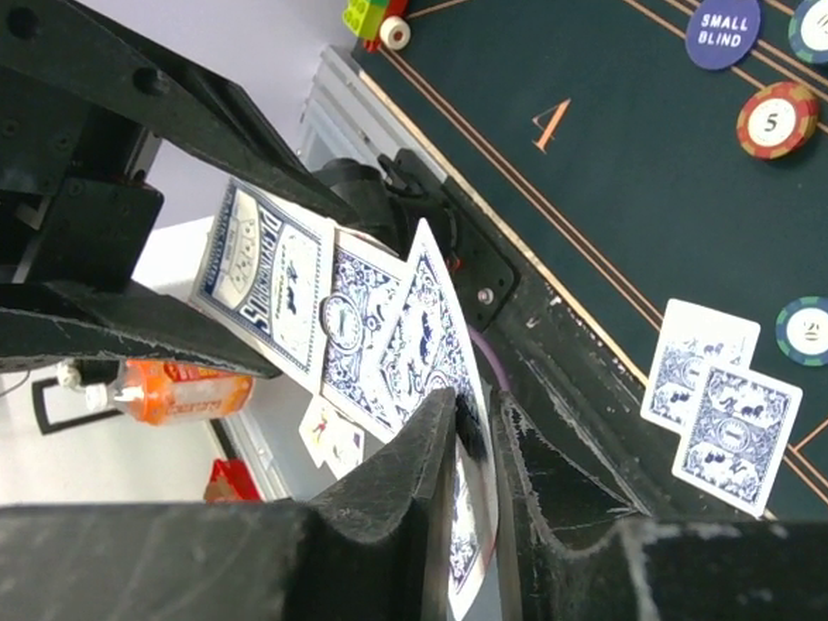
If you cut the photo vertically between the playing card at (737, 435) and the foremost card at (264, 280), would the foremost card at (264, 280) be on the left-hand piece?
yes
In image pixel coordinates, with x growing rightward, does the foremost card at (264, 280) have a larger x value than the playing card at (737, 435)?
no
